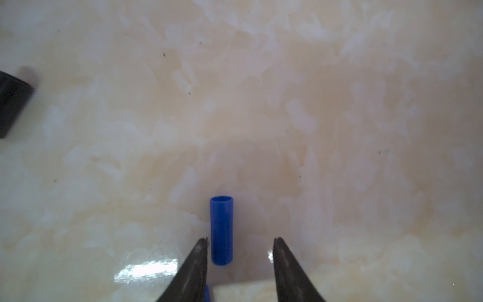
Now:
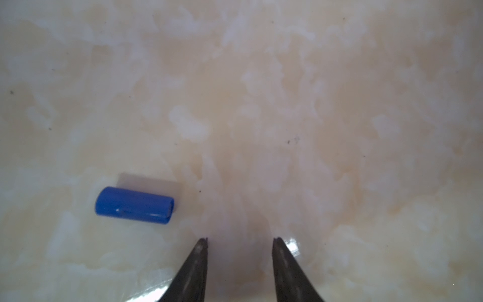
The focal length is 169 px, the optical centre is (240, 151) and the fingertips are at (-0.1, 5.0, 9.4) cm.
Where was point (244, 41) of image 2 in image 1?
[358, 55]
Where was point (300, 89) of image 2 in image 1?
[397, 109]
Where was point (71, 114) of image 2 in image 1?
[208, 85]
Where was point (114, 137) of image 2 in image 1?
[239, 113]
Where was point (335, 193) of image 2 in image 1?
[409, 206]
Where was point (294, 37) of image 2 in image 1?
[400, 62]
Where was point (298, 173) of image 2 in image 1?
[382, 181]
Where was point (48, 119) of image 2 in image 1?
[189, 85]
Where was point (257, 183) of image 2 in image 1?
[348, 181]
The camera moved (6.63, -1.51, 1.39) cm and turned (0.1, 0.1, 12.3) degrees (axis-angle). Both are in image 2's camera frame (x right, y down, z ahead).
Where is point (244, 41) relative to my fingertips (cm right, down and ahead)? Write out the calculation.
Match in image 1: (358, 55)
Lens distortion: small
With the camera's turn undone = (358, 55) rotated by (-0.1, -0.1, -12.3) degrees = (334, 33)
Shift in x = 334 - 244 = 90 px
Pixels from centre = 334 - 240 = 94 px
Depth = (focal length * move right - pixels from centre * move ahead) / shift = (169 * 6.63 - 94 * 1.39) / 90 = (1120.47 - 130.66) / 90 = 989.81 / 90 = 11.0 cm
Right of the camera: about 0.3 cm
Down from the camera: about -6.7 cm
Offset = (right, down, depth) - fingertips = (0.3, -6.7, 11.0) - (-0.1, 5.0, 9.4) = (0.4, -11.7, 1.6) cm
Between the fingers? no
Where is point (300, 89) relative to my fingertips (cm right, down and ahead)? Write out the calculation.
Match in image 1: (397, 109)
Lens distortion: small
With the camera's turn undone = (397, 109) rotated by (-0.1, -0.1, -12.3) degrees = (384, 77)
Shift in x = 384 - 300 = 84 px
Pixels from centre = 384 - 240 = 144 px
Depth = (focal length * move right - pixels from centre * move ahead) / shift = (169 * 6.63 - 144 * 1.39) / 84 = (1120.47 - 200.16) / 84 = 920.31 / 84 = 11.0 cm
Right of the camera: about 4.0 cm
Down from the camera: about -3.8 cm
Offset = (right, down, depth) - fingertips = (4.0, -3.8, 11.0) - (-0.1, 5.0, 9.4) = (4.1, -8.8, 1.6) cm
Between the fingers? no
